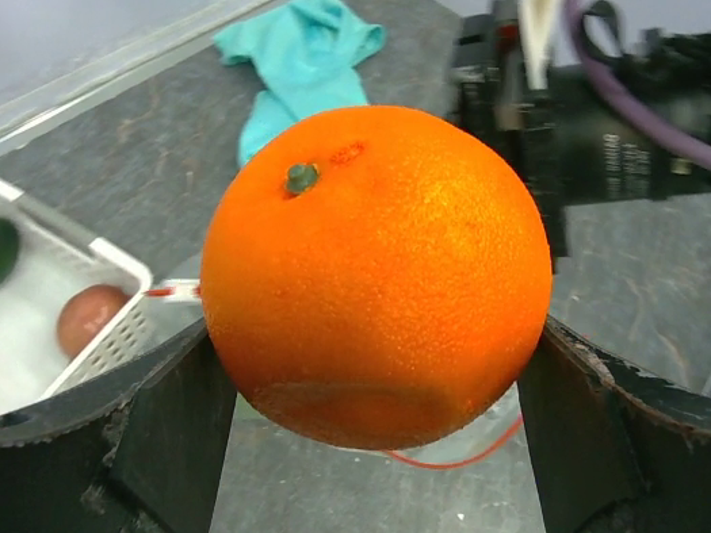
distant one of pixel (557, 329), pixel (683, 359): pixel (683, 359)
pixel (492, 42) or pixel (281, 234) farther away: pixel (492, 42)
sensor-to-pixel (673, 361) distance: 524 millimetres
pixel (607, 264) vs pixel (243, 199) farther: pixel (607, 264)
